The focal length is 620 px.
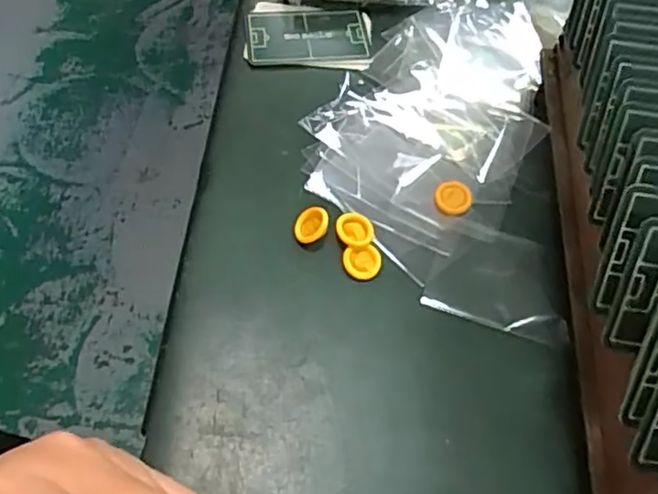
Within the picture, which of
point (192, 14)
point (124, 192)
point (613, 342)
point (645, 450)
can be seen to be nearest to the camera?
point (645, 450)

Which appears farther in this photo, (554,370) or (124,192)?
(124,192)

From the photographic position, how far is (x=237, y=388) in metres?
0.294

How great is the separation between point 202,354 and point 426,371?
107mm

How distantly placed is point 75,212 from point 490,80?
98.2cm

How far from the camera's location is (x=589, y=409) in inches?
11.05

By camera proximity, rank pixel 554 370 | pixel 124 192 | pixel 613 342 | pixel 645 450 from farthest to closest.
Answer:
pixel 124 192
pixel 554 370
pixel 613 342
pixel 645 450

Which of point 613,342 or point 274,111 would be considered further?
point 274,111

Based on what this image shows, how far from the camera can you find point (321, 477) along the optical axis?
27.8cm

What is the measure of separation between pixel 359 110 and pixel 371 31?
8.7 cm

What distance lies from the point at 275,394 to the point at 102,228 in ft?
3.315

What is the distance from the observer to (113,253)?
3.924 feet

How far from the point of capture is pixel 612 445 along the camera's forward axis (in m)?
0.270

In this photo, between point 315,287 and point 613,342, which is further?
point 315,287

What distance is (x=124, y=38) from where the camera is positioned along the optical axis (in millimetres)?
1494

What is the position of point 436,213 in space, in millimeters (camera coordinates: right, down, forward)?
(60, -20, 352)

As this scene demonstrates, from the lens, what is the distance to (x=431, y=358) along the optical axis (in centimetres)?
31.1

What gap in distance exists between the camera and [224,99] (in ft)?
1.260

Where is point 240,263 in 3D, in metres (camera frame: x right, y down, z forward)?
(-0.047, 0.008, 0.327)

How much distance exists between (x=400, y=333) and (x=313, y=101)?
0.159m

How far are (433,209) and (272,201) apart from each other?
9.1 cm

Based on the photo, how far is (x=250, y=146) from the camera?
366 millimetres

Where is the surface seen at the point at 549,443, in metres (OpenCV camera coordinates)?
(0.097, 0.085, 0.292)
